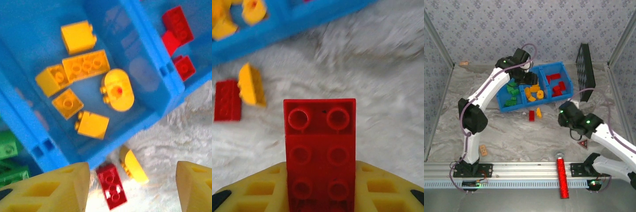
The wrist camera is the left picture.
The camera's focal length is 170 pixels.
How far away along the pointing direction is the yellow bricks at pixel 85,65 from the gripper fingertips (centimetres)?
19.0

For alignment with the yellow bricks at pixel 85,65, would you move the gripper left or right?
left

